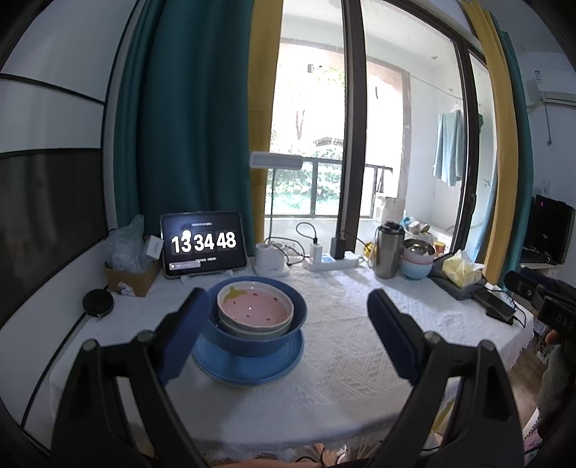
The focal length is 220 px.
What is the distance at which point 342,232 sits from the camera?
0.87 m

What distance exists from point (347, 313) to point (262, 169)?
458 mm

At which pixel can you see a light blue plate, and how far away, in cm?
(248,367), 29.4 cm

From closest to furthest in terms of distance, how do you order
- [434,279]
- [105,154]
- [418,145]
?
[105,154] → [434,279] → [418,145]

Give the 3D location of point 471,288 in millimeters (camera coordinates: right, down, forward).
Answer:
(556, 169, 473)

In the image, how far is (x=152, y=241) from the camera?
470 mm

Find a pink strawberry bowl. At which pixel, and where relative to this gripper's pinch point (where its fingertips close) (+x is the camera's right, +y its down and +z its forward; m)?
[254, 306], offset (-0.055, 0.093, 0.234)

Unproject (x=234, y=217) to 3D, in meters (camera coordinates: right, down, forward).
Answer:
(-0.158, -0.047, 0.660)

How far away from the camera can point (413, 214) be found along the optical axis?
244.1cm

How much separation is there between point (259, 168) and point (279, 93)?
5.686ft

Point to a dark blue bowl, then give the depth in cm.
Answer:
[259,338], 28.4 cm

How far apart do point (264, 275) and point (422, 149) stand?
2.57 m

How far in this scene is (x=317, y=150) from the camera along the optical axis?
2155 millimetres

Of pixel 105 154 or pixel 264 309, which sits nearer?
pixel 264 309

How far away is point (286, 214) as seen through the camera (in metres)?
2.37

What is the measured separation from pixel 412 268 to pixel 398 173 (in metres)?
2.06

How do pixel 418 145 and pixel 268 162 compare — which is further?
pixel 418 145

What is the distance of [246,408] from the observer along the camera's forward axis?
9.25 inches

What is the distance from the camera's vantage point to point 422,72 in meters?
1.85

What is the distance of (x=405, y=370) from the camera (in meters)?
0.07
